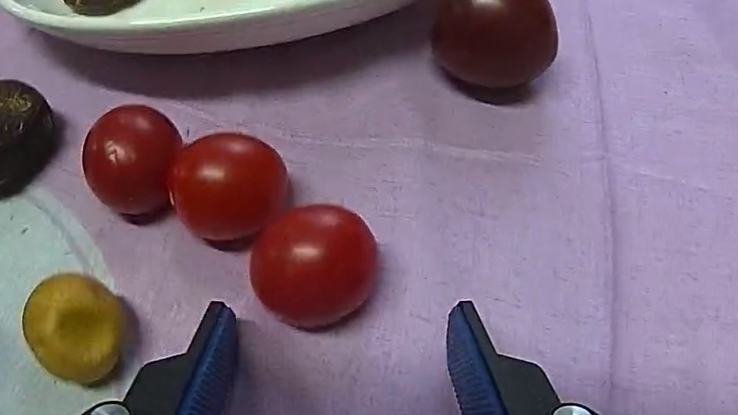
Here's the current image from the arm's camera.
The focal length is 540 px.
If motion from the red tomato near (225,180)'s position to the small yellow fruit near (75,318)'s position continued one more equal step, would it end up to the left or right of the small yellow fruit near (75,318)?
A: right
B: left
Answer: B
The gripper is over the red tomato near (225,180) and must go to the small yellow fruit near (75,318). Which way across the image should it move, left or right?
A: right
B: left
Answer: B
